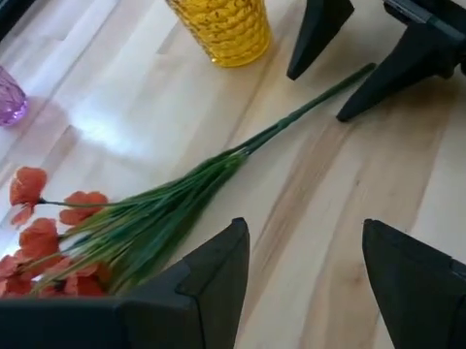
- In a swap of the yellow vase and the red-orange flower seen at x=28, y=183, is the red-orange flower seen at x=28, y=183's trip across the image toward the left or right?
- right
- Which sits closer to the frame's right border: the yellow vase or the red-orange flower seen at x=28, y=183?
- the yellow vase
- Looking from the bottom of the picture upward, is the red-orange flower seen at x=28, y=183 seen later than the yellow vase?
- no
